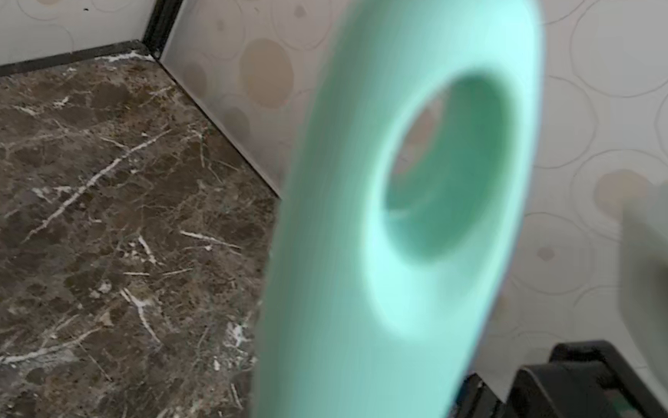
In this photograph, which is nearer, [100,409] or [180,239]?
[100,409]

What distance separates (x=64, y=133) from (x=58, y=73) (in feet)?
0.360

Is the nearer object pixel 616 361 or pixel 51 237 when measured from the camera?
pixel 616 361

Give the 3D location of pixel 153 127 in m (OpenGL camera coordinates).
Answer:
(-0.267, 0.112, -0.725)

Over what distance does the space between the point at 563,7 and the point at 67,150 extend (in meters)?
0.603

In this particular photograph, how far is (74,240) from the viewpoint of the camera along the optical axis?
1.832 ft

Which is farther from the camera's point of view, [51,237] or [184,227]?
[184,227]

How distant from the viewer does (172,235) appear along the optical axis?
638 millimetres

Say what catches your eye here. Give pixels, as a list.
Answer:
- mint handle (388, 265)

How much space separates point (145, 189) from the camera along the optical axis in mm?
654

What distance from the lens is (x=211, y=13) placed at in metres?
0.811

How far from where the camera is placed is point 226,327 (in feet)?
1.997

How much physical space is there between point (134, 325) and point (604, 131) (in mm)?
552

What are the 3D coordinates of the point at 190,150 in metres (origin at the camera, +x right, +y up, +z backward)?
(-0.214, 0.081, -0.740)

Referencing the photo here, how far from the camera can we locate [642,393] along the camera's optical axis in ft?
0.449

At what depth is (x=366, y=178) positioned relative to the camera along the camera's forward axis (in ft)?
0.174

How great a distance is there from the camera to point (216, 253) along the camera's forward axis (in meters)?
0.661

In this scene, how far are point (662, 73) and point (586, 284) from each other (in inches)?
9.76
